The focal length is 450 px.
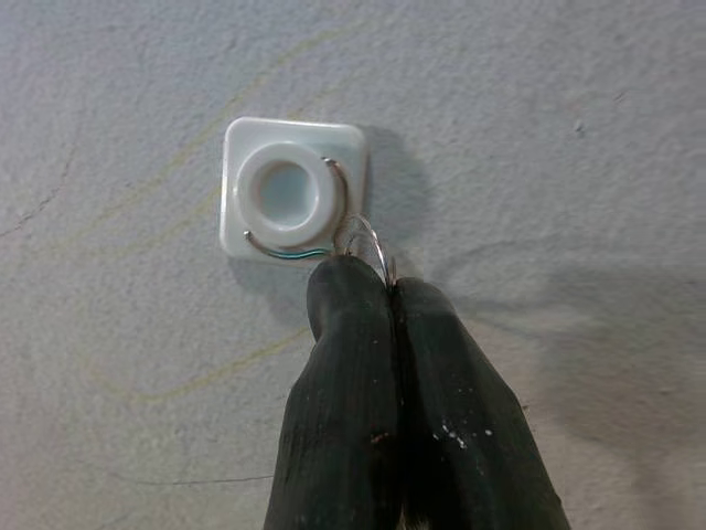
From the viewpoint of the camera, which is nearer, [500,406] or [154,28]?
[500,406]

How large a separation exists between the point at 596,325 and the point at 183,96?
14.3cm

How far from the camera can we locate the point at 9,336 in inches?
6.40

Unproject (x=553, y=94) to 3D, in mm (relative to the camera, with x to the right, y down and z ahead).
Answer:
(54, -46, 123)

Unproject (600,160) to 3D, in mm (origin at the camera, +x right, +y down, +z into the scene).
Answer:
(68, -28, 124)

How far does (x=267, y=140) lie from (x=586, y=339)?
0.365ft

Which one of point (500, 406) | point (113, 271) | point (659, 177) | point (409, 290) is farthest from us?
point (113, 271)

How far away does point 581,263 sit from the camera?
0.424ft

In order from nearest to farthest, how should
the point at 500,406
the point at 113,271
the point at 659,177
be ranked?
the point at 500,406 → the point at 659,177 → the point at 113,271

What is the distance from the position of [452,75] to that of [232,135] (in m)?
0.07

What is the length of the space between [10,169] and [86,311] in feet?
0.18

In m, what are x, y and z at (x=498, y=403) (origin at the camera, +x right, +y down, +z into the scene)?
(0.020, 0.020, 0.064)

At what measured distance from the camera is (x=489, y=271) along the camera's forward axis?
13.3cm

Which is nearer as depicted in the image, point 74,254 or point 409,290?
point 409,290

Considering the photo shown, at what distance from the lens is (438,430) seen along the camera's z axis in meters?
0.06

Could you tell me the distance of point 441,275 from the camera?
135 mm

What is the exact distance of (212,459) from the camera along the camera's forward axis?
15.8 cm

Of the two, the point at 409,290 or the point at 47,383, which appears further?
the point at 47,383

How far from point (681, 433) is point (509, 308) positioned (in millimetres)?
66

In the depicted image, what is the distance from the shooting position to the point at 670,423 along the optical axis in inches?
5.35

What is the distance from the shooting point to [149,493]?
164 millimetres

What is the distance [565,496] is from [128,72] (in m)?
0.19

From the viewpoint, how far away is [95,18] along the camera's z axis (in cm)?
13.9
